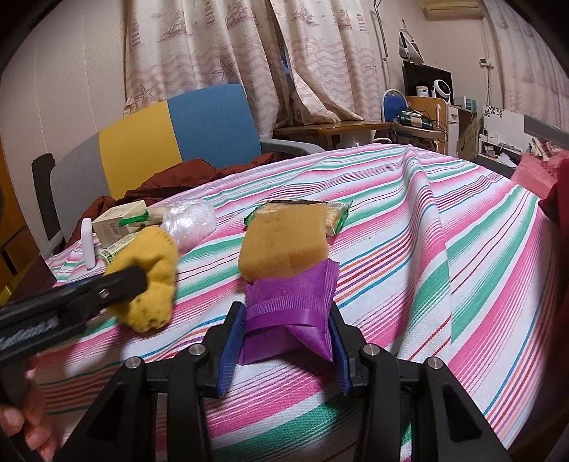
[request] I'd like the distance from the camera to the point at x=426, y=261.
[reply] 4.4 inches
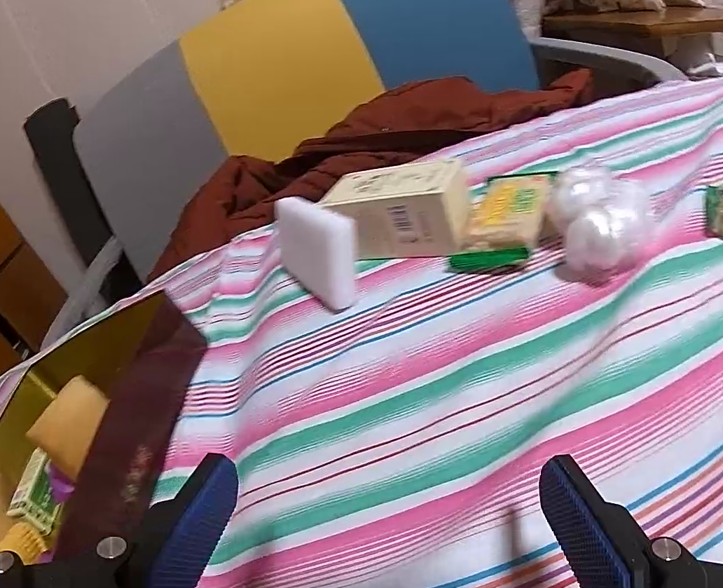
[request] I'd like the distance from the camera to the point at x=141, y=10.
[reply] 35.6 inches
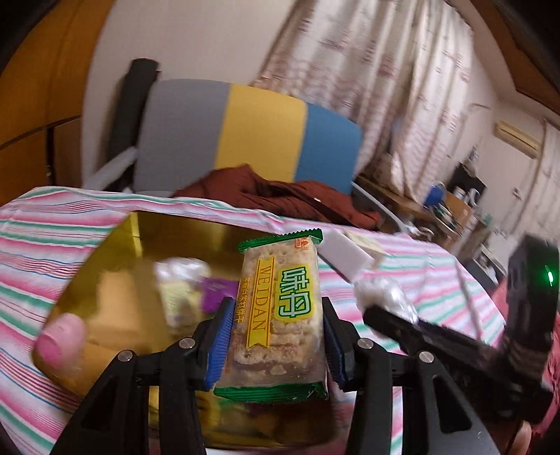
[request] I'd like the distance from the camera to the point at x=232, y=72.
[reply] 33.8 inches
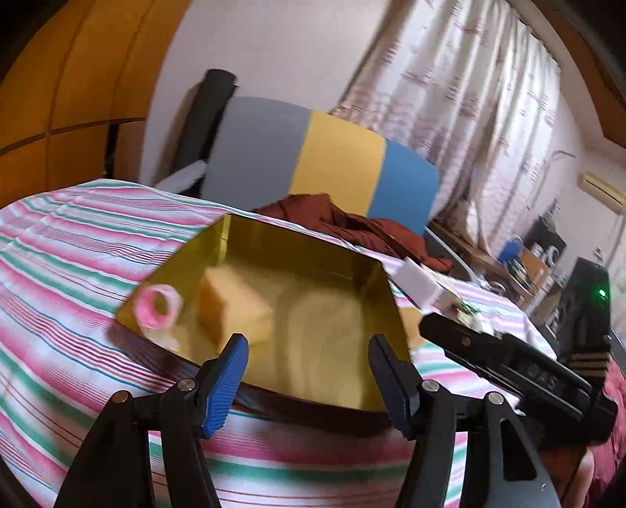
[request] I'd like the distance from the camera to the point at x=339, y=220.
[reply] 27.9 inches
